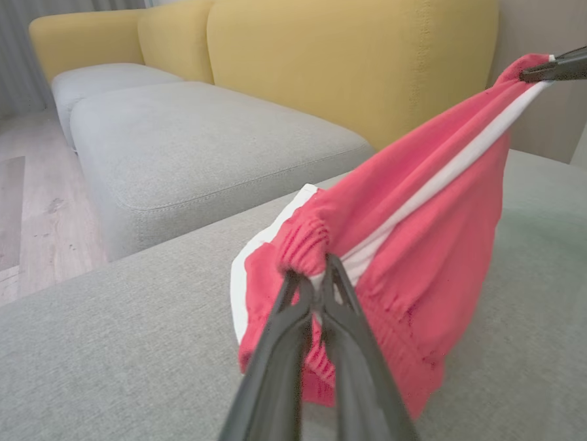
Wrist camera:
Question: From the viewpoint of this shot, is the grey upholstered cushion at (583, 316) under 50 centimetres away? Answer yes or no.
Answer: Yes

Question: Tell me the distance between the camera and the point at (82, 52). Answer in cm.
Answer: 217.2 centimetres

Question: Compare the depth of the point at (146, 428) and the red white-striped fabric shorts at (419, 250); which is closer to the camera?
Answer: The red white-striped fabric shorts at (419, 250)

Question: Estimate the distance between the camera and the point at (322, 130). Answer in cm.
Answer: 74.4 centimetres

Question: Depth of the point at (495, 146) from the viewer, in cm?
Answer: 19.1 centimetres

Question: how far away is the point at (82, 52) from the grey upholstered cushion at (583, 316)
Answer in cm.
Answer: 277.4 centimetres

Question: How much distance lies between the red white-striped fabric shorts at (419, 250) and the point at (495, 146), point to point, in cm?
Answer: 11.1 centimetres

